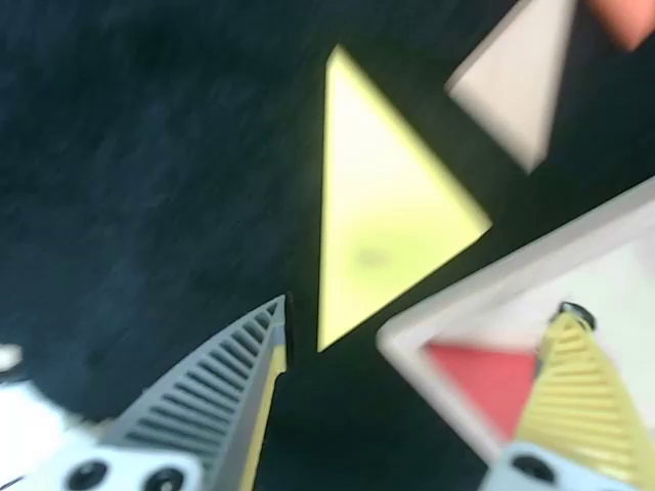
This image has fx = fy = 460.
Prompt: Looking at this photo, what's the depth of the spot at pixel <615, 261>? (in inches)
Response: 5.7 in.

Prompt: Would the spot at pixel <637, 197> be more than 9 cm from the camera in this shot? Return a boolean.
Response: True

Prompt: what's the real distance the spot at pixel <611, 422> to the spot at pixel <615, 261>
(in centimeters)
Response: Roughly 7.7 cm.

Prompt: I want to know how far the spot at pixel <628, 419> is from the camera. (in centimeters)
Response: The camera is 8.5 cm from the spot at pixel <628, 419>.

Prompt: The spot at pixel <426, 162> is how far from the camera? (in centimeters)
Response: Roughly 13.2 cm from the viewpoint.

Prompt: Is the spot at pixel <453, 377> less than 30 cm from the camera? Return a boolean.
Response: True

